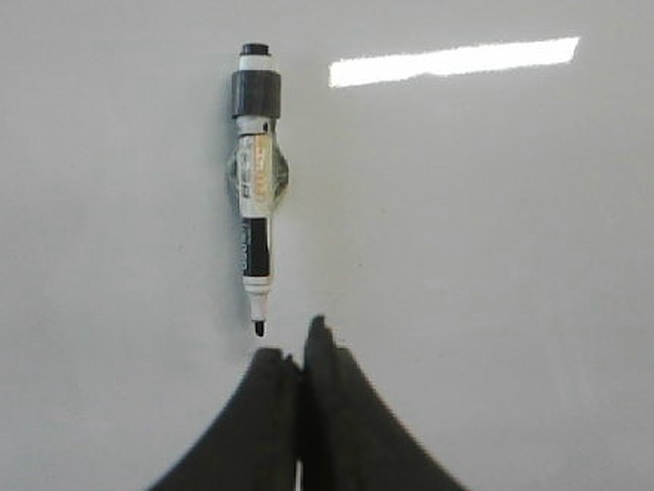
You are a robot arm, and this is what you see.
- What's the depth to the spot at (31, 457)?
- approx. 38.5 cm
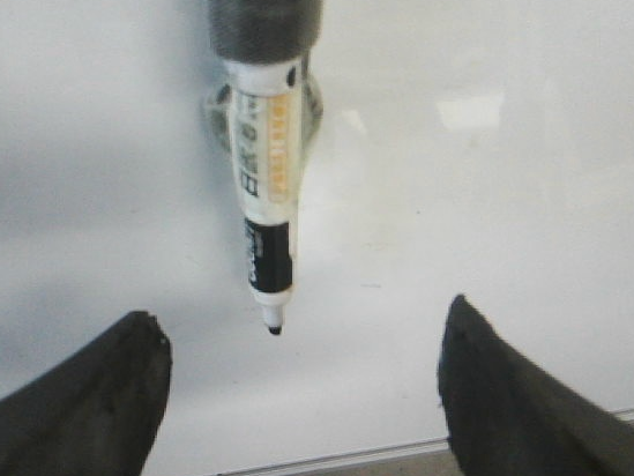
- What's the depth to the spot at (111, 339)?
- approx. 10.0 cm
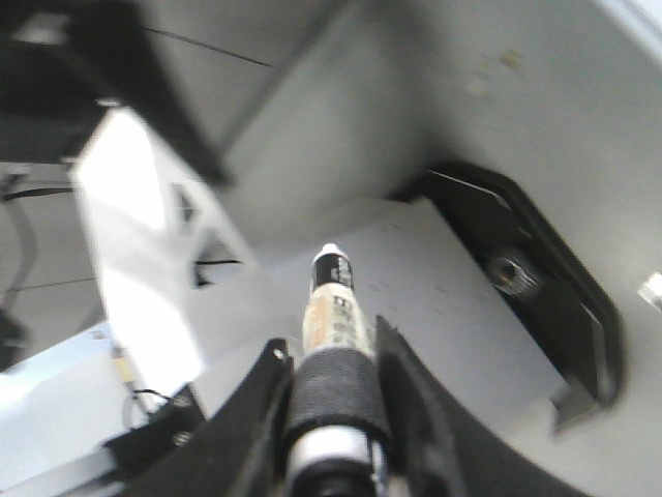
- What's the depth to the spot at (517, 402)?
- approx. 69.2 cm
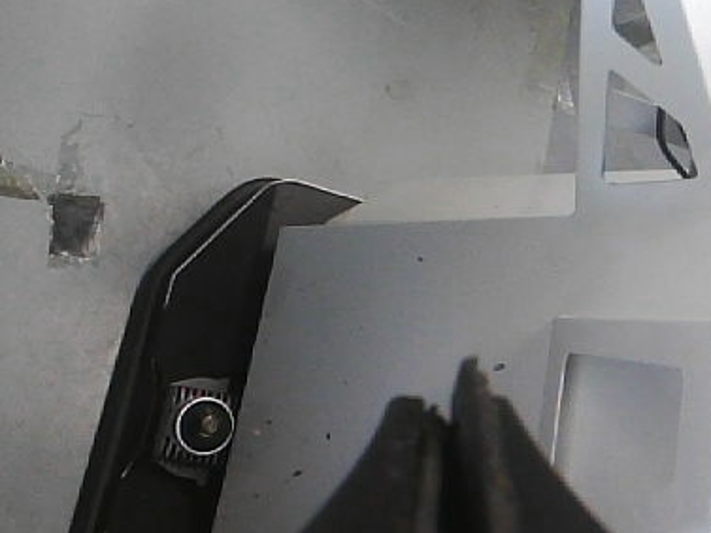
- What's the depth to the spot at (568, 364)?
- approx. 50.7 cm
